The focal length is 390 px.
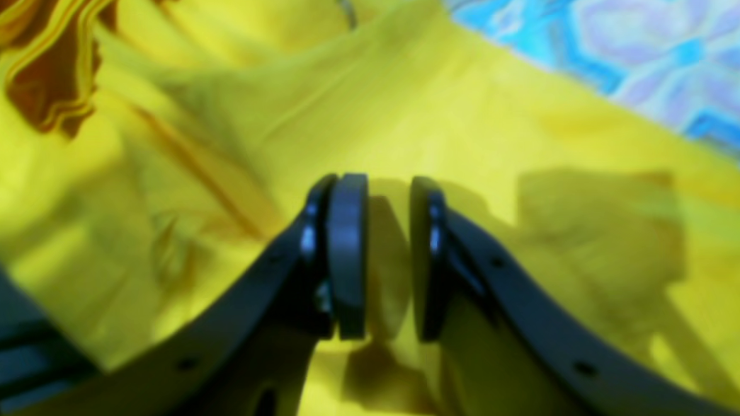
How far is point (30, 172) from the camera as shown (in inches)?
7.12

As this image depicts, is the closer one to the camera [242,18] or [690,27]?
[690,27]

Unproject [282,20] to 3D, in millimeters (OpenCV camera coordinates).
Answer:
(-36, -77, 164)

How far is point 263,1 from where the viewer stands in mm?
165

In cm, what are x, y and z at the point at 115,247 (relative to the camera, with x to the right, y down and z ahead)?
(-10.8, 1.7, 16.8)

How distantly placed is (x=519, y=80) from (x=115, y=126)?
6.52 inches

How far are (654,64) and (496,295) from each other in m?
0.122

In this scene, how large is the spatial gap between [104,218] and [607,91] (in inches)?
8.20

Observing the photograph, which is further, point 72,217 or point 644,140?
point 72,217

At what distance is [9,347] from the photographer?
0.654ft

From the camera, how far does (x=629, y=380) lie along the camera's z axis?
0.052 metres

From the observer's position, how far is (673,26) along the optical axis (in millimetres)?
135

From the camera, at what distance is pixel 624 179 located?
116 mm

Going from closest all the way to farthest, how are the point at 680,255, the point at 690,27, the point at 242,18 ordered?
1. the point at 680,255
2. the point at 690,27
3. the point at 242,18

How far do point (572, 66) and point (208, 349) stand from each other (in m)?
0.149

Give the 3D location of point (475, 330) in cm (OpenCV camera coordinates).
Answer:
(2.2, 2.5, 7.8)

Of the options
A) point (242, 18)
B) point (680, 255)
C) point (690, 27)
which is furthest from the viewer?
point (242, 18)

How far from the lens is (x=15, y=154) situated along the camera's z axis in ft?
0.603

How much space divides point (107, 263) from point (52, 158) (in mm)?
57

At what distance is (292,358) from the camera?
8.3 cm

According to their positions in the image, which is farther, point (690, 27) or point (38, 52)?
point (38, 52)

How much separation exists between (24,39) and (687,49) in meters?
0.260

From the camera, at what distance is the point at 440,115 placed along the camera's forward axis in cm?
13.8
